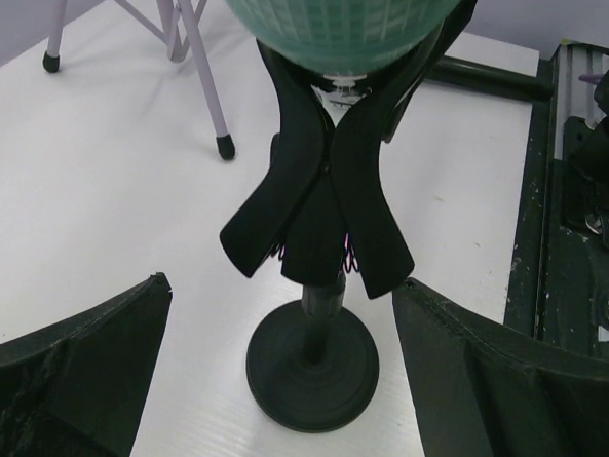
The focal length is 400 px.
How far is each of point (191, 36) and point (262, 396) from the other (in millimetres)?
353

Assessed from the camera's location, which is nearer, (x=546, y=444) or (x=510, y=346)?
(x=546, y=444)

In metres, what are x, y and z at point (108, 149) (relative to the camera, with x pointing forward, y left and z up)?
(0.474, 0.233, 0.094)

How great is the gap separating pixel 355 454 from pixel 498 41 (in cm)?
66.8

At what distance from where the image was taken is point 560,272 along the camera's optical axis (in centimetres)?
40.4

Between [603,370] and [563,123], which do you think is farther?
[563,123]

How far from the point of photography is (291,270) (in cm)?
12.4

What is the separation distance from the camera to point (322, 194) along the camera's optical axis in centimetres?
11.7

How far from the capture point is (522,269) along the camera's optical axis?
0.407 m

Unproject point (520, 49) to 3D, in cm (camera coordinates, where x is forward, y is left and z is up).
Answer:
(65.5, -34.9, 28.9)

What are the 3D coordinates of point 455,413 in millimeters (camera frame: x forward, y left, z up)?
(93, -35, -43)

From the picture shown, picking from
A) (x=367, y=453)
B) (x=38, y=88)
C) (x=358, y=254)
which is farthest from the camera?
(x=38, y=88)

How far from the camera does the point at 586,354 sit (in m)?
0.353

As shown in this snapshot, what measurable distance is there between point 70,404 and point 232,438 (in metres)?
0.245

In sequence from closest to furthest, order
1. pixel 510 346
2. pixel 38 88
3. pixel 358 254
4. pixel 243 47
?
pixel 510 346 < pixel 358 254 < pixel 38 88 < pixel 243 47

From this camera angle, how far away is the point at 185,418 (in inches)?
11.96

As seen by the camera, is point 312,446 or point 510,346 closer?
point 510,346

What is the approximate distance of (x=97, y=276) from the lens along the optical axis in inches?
14.68

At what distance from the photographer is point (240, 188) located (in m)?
0.447

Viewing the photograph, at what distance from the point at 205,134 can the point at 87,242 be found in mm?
191

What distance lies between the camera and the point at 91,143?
479 mm

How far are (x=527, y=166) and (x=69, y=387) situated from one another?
21.15 inches

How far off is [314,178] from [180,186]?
36.0 cm
